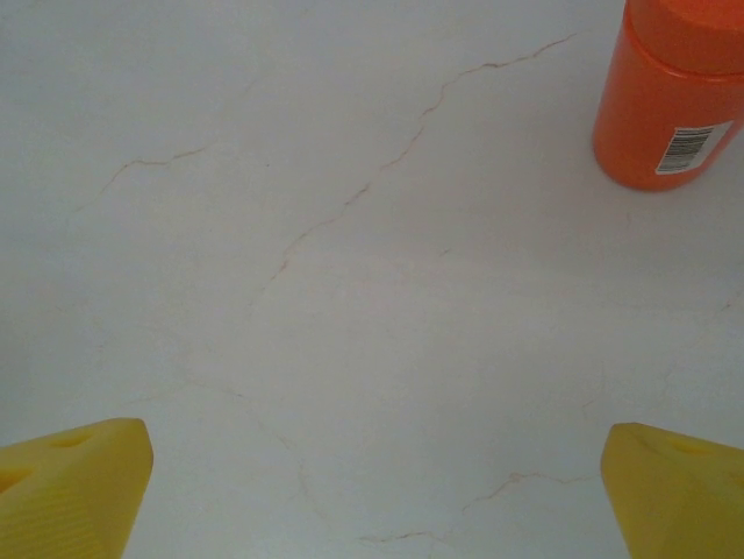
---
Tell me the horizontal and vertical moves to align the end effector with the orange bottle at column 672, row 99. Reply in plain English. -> Aligning the claw with the orange bottle at column 672, row 99 in the gripper's own frame takes 9.4 cm to the right and 5.9 cm up.
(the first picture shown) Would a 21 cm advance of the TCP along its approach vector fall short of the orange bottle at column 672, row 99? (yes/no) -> no
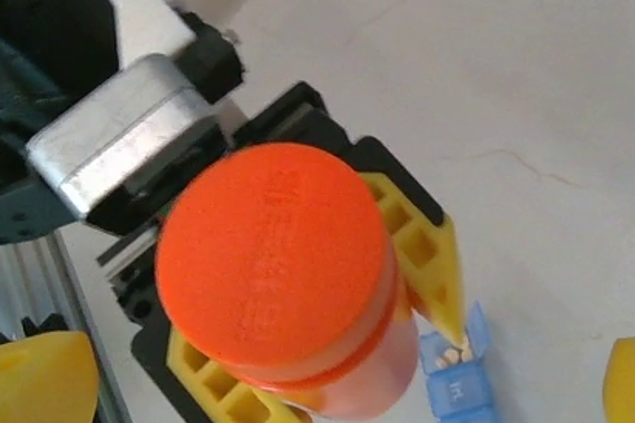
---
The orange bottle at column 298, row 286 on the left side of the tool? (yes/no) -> yes
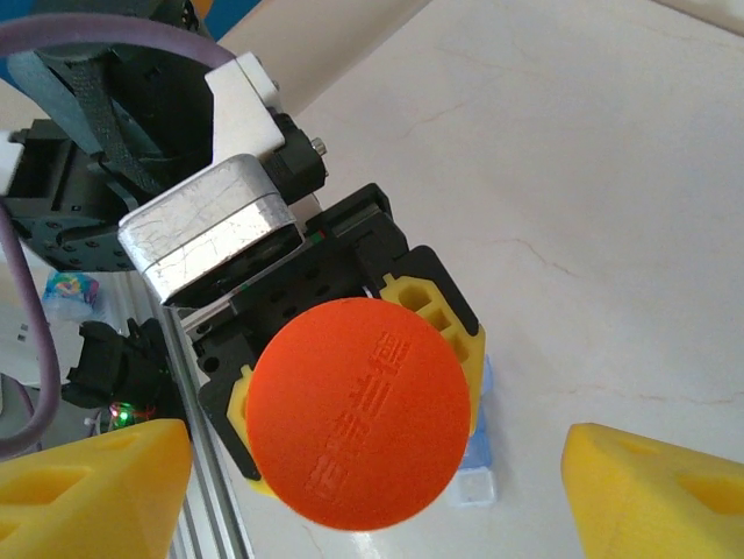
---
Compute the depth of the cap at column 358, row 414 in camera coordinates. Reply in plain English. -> In this image, the depth of the cap at column 358, row 414 is roughly 9.8 cm.
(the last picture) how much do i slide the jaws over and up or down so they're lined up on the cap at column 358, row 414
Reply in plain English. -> To center the cap at column 358, row 414 on the tool axis, the gripper moves 0.4 cm to the left and 0.2 cm up.
